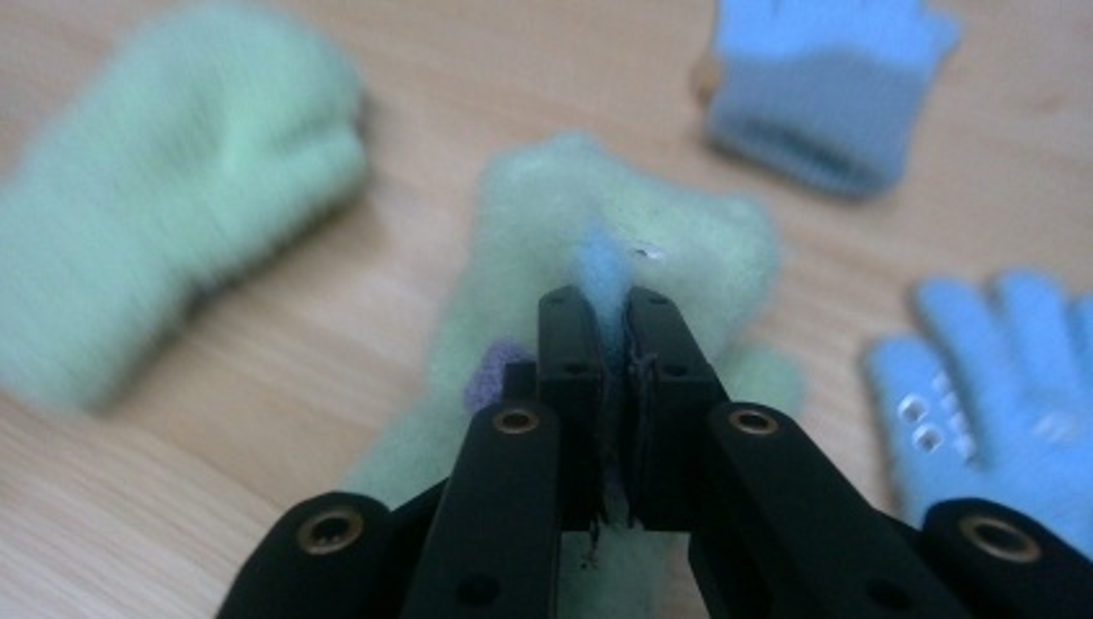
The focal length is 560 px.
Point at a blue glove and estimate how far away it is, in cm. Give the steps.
Position in the image: (828, 60)
Edges: (712, 98), (921, 98)
Size in pixels = 921 - 712 = 209 px
Real size ~ 7.0 cm
Distance = focal length * real size / size in pixels = 560 * 7.0 / 209 = 18.8 cm
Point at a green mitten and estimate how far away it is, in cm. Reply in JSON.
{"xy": [199, 156], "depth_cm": 13.9}
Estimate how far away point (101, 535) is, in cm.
11.1
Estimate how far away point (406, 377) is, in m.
0.133
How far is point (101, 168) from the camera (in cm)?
13.5
